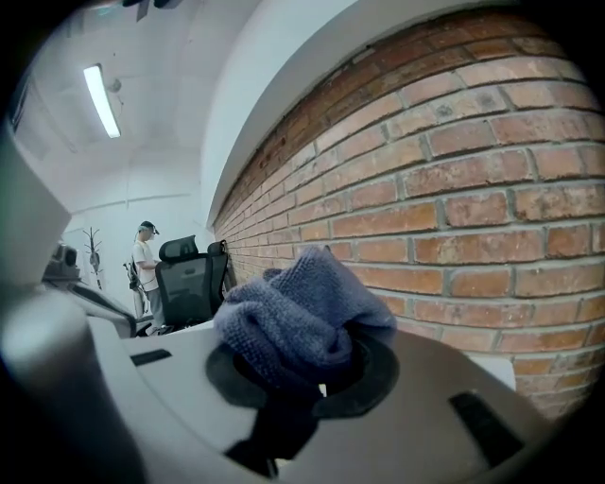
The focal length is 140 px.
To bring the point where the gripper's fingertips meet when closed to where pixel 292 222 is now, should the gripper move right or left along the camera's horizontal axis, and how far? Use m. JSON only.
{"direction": "left", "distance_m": 0.035}

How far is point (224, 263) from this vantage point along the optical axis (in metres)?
1.372

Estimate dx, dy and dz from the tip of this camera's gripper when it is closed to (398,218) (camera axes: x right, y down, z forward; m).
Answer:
(0.183, -0.095, 0.134)

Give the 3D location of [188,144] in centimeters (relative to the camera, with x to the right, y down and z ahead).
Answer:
(-233.8, -195.9, 207.7)

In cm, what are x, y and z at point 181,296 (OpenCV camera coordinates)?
(-89.5, 39.9, 80.8)

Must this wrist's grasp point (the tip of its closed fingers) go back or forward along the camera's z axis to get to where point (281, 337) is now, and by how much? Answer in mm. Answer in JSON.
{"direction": "back", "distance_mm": 47}

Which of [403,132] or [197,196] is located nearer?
[403,132]

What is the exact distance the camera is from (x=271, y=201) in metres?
0.584

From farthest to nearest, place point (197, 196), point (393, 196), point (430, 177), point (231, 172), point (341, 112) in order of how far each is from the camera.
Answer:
point (197, 196), point (231, 172), point (341, 112), point (393, 196), point (430, 177)

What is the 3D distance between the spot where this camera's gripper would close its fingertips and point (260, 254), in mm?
695

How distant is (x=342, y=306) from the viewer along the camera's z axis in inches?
2.82

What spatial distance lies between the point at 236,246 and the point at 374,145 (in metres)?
1.178

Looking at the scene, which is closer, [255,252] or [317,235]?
[317,235]

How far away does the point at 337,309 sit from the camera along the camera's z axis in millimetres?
71

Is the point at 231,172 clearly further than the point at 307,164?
Yes

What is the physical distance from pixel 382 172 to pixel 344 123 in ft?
0.534

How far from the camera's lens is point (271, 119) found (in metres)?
0.399

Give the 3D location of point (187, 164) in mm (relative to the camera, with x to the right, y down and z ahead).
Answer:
(-2414, -1596, 2253)

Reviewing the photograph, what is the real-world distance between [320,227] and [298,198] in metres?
0.133

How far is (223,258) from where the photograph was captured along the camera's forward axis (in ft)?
4.598

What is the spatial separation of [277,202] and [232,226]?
83.3 centimetres

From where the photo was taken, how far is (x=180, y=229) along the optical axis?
2149 mm

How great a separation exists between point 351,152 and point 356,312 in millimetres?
334

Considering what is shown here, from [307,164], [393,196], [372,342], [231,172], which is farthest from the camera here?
[231,172]

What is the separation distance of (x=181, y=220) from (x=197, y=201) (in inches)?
18.40

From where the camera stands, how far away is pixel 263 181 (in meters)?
0.623

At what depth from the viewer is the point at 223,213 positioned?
4.690ft
